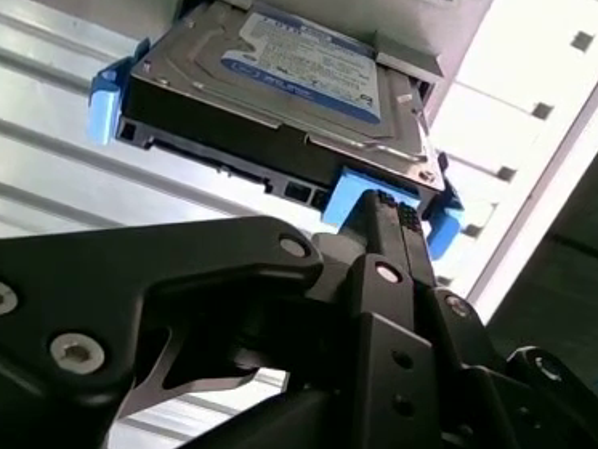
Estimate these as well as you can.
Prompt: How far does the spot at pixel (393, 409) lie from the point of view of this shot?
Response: 0.083 meters

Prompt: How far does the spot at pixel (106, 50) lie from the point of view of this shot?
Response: 0.343 meters

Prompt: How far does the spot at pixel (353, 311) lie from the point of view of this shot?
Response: 0.107 meters

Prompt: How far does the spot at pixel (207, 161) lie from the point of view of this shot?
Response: 0.200 meters

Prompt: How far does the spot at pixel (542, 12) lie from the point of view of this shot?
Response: 0.318 meters

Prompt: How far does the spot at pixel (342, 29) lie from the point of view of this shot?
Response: 0.321 meters

